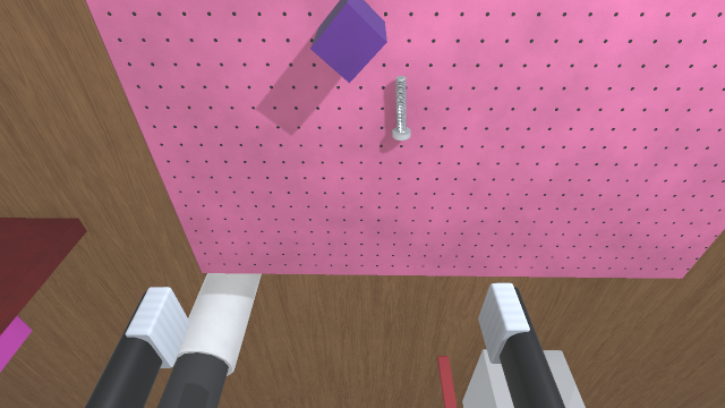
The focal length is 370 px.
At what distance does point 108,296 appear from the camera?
178.7 cm

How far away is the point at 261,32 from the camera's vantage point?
269mm

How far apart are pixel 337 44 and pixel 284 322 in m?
1.85

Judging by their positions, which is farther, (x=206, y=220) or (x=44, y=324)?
(x=44, y=324)

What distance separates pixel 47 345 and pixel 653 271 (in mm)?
2761

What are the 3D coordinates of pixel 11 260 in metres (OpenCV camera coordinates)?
(-1.211, 0.194, 1.294)

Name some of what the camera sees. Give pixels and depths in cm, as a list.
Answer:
- block (350,37): 22.6 cm
- bolt (401,110): 29.5 cm

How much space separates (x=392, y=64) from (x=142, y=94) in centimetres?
20.1

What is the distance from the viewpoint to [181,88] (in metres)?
0.30

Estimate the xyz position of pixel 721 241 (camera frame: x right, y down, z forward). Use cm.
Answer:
(142.4, 15.1, 148.9)

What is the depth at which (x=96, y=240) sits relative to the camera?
154.3 centimetres

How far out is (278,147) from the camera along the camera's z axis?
331 mm

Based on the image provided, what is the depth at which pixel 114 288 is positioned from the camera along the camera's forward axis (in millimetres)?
1747

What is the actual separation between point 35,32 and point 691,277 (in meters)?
2.52

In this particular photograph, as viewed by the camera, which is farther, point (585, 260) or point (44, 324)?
point (44, 324)

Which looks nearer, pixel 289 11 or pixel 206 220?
pixel 289 11

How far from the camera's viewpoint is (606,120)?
30.9 cm

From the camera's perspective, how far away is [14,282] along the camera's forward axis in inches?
47.99
